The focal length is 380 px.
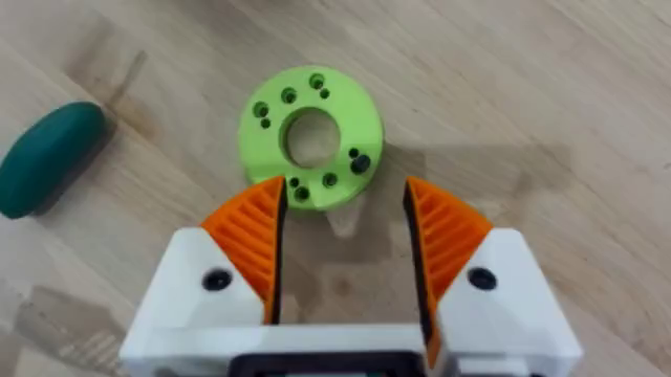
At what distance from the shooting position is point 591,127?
0.795 feet

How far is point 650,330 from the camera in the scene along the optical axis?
0.789 feet

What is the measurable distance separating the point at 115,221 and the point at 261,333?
7.75 inches

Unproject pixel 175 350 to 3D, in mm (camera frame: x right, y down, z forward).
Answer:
(-49, 49, 113)

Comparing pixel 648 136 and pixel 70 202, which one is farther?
pixel 70 202

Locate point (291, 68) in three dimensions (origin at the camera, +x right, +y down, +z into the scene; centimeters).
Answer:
(-3.2, -7.5, 25.2)

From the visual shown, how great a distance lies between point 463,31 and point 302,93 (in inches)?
4.41

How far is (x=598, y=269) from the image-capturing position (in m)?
0.242

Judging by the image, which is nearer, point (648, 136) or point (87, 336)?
point (648, 136)

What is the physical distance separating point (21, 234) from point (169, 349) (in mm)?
226

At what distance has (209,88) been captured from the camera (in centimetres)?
25.5

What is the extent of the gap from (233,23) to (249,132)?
0.079 meters

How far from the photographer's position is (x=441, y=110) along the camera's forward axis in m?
0.247

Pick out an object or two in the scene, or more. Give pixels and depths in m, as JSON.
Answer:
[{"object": "dark green vegetable", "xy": [47, 157], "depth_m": 0.228}]

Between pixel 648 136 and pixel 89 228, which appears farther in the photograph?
pixel 89 228

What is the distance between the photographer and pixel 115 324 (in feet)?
0.853

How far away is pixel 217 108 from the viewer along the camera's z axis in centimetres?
25.5

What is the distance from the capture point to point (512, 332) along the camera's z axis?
0.119m
